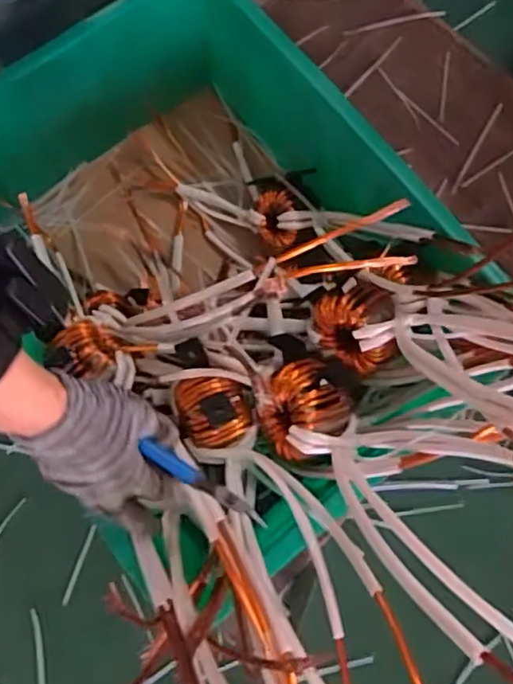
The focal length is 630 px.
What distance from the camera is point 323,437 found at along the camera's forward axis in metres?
0.552

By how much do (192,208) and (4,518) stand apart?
1.662ft

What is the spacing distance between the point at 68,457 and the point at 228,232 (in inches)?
17.49

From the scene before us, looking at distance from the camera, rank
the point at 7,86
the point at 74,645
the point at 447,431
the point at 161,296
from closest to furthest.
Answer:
1. the point at 447,431
2. the point at 7,86
3. the point at 161,296
4. the point at 74,645

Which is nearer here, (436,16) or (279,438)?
(279,438)

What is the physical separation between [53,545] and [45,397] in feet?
2.003

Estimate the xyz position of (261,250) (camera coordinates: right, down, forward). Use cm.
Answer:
(0.6, -12.1, 79.6)

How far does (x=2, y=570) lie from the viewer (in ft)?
2.973

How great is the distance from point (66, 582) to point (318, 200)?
629mm

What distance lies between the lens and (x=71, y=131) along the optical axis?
0.697 meters

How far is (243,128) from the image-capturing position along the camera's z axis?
0.812m

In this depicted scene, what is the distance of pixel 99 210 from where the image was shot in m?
0.808

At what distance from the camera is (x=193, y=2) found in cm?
66.7

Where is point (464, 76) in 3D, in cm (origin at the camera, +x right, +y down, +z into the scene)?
(30.5, -39.0, 87.2)

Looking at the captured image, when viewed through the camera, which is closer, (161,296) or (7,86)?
(7,86)

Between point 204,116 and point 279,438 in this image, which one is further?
point 204,116

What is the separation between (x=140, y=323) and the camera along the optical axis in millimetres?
694

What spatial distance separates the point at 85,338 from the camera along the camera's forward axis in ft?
2.026

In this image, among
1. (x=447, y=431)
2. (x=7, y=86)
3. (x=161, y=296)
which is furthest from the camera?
(x=161, y=296)

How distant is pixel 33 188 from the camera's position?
0.699 meters

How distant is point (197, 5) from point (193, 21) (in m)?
0.023

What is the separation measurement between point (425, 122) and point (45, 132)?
1.706 ft

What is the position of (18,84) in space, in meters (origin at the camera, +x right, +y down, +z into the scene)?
(-0.236, -0.257, 0.591)
